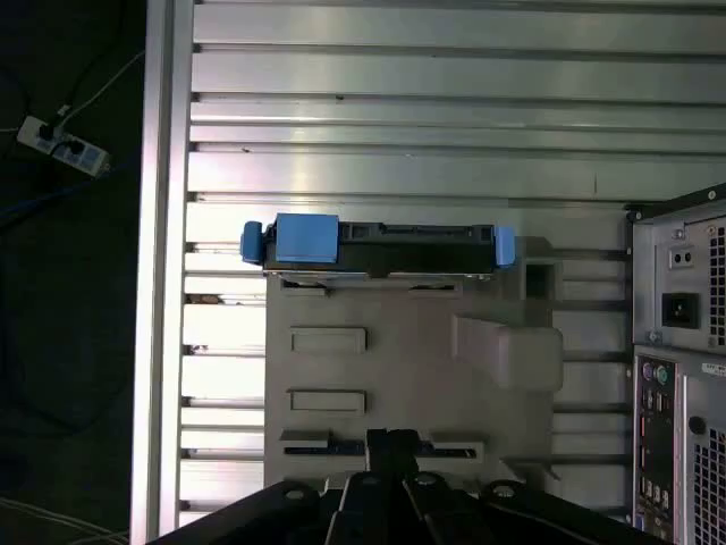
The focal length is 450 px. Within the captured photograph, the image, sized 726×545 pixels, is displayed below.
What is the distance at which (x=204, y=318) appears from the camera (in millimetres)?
348

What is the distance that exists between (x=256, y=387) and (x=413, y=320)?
0.130 metres

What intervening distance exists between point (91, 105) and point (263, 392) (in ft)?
3.888

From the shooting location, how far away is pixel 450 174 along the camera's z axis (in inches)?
13.81

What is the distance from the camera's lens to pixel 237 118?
354 millimetres

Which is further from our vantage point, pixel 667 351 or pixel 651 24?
pixel 651 24

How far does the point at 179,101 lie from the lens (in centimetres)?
35.2

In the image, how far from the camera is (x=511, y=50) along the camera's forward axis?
35.5cm

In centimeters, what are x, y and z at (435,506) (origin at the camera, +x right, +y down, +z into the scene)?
(1.7, 5.1, 10.0)

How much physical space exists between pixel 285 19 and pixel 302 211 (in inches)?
6.09

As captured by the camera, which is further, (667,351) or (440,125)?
(440,125)

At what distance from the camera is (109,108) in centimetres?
118.0

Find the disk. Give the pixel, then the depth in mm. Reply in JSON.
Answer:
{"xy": [380, 245], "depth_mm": 194}

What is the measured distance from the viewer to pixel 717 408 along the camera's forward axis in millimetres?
263

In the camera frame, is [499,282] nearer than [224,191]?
Yes

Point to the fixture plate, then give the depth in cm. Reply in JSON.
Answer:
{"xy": [397, 353], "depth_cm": 33.7}

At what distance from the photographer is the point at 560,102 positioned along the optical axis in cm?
35.3

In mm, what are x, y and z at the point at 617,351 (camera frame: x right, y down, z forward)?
(200, 57, 347)

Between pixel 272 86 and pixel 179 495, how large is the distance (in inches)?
12.82
